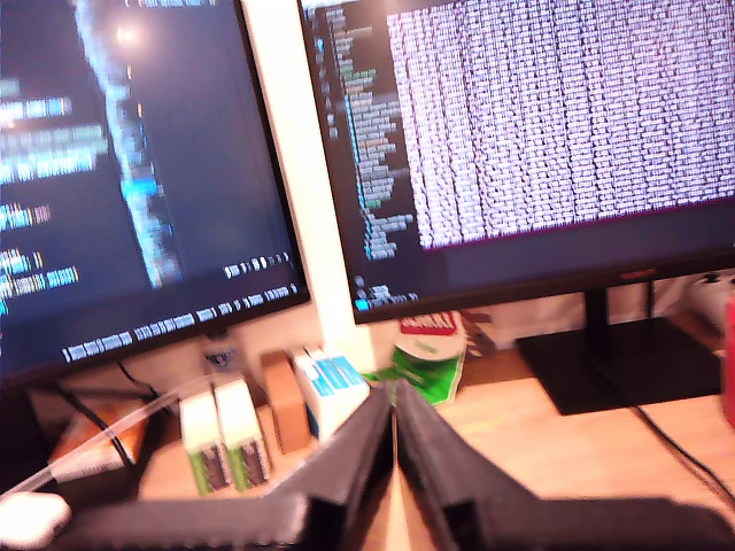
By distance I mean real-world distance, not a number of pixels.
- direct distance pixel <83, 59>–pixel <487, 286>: 42 cm.
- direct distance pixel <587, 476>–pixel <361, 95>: 39 cm.
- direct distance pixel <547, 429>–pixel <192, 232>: 39 cm.
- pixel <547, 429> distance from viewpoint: 49 cm.
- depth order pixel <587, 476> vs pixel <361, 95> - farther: Pixel <361, 95>.
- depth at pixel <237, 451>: 47 cm.
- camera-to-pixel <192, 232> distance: 52 cm.
